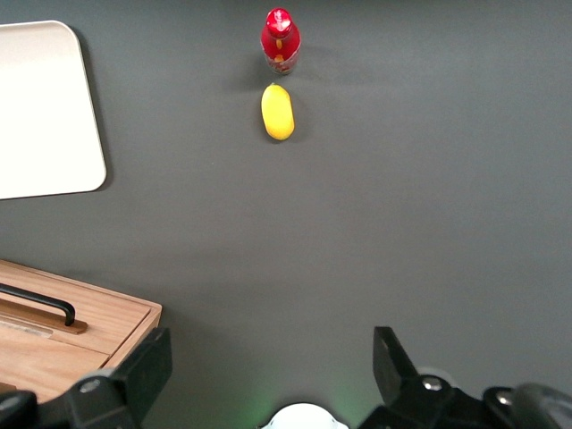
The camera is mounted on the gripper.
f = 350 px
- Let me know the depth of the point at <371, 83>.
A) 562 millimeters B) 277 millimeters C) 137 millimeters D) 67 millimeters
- A) 562 millimeters
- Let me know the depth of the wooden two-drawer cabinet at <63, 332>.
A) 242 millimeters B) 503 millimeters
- B) 503 millimeters
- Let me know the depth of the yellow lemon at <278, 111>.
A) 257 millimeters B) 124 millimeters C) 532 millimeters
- C) 532 millimeters
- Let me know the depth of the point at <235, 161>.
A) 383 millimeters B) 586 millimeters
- B) 586 millimeters
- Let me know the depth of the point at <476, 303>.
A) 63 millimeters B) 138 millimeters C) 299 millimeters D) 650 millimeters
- D) 650 millimeters
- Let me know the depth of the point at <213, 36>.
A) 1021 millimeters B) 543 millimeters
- B) 543 millimeters
